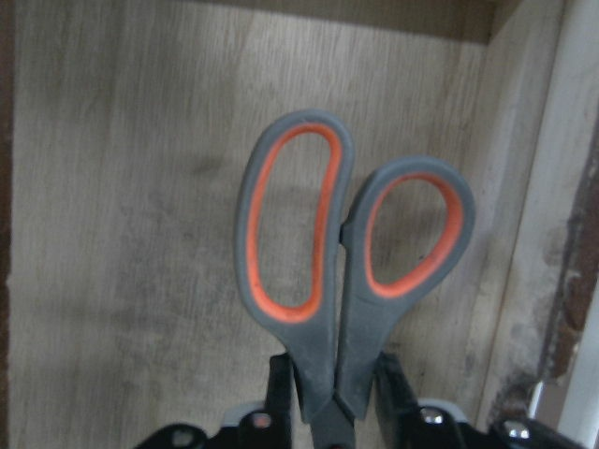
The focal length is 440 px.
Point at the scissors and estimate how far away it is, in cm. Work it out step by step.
Pixel: (333, 379)
Endpoints: (235, 223), (400, 316)
Size in pixels = √((400 − 235)² + (316 − 223)²) = 189 px
True size ≈ 6.3 cm
Depth = focal length × true size / size in pixels = 440 × 6.3 / 189 = 14.7 cm
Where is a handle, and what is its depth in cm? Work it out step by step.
Pixel: (304, 327)
Endpoints: (235, 258), (334, 267)
Size in pixels = √((334 − 235)² + (267 − 258)²) = 99 px
True size ≈ 3.2 cm
Depth = focal length × true size / size in pixels = 440 × 3.2 / 99 = 14.2 cm
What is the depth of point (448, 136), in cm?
18.5
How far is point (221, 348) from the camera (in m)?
0.198
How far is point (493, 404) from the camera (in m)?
0.151
